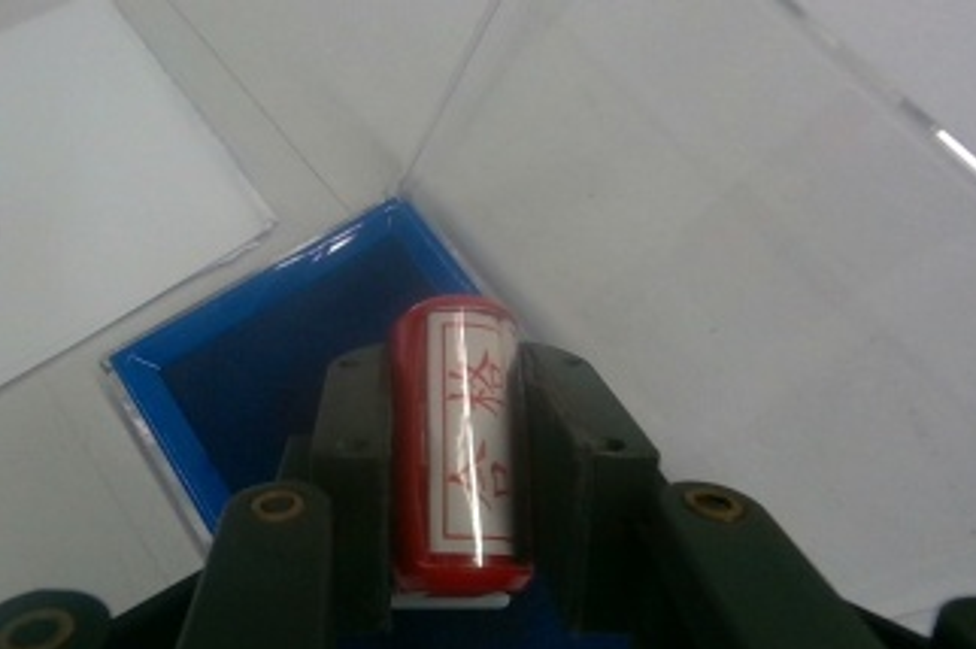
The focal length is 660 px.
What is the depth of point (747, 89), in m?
0.21
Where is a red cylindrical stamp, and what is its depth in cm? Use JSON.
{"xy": [453, 344], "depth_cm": 9.5}
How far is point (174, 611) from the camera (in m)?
0.07
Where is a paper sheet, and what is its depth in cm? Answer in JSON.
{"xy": [125, 204], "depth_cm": 18.2}
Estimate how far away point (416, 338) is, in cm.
9.8
